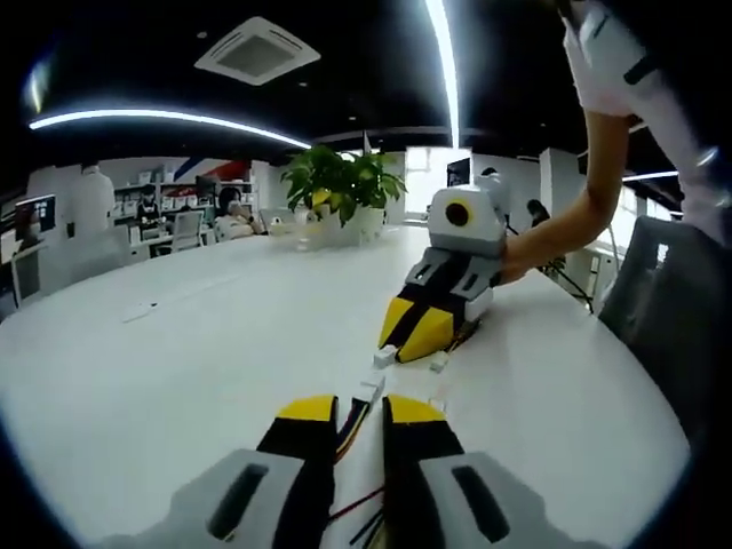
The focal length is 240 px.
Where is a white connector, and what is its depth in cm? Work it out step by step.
Pixel: (384, 357)
Endpoints: (373, 363), (397, 350)
Apparent span = √((397 − 373)² + (363 − 350)²) = 27 px
Real span ≈ 2.0 cm
Depth = focal length × real span / apparent span = 240 × 2.0 / 27 = 17.8 cm
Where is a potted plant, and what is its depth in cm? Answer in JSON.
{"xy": [334, 185], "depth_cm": 62.3}
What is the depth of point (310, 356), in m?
0.176
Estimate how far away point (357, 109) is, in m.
3.639
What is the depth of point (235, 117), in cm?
320.8
